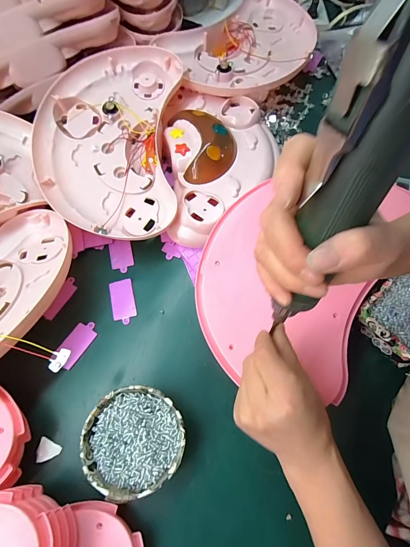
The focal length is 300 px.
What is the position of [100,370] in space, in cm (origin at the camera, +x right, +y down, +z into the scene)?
(-14.3, 13.5, 40.4)

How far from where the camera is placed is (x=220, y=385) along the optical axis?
385 millimetres

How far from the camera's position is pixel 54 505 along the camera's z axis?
0.30 m

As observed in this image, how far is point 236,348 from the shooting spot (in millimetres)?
333

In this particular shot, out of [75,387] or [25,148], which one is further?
[25,148]

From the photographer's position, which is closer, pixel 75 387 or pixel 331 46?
pixel 75 387

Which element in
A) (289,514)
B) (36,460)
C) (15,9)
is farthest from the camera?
(15,9)

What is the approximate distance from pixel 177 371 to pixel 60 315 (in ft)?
0.63

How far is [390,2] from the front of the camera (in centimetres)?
10.7

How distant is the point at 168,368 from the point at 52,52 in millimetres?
563

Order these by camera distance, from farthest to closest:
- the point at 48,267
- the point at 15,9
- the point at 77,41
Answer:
the point at 77,41 > the point at 15,9 > the point at 48,267

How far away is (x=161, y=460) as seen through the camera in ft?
1.04

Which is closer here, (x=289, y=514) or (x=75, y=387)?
(x=289, y=514)

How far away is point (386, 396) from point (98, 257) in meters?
0.47

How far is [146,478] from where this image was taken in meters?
0.31

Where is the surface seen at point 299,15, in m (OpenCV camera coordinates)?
(0.199, -0.529, 0.662)

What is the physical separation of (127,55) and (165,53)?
6.4 cm

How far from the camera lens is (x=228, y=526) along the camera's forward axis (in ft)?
1.04

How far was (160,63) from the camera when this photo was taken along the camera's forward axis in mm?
558

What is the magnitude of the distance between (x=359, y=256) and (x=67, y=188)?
0.47 meters

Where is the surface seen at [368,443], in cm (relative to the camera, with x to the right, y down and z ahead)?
(22.3, 23.3, 37.0)

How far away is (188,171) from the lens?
1.610ft

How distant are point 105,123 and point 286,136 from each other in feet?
1.05
